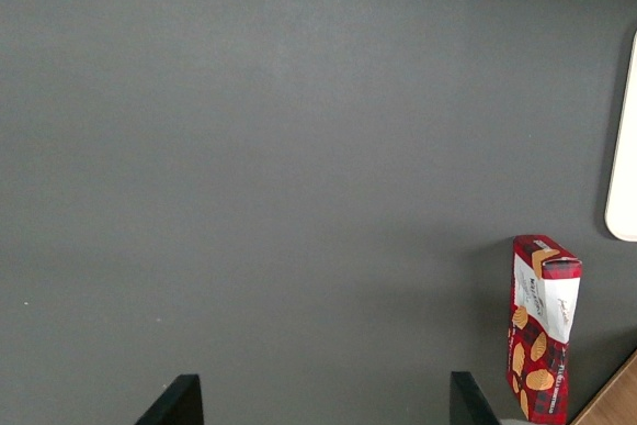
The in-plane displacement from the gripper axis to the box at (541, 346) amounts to 0.24 m right and 0.13 m down.
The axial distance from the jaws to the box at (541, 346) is 0.32 m.
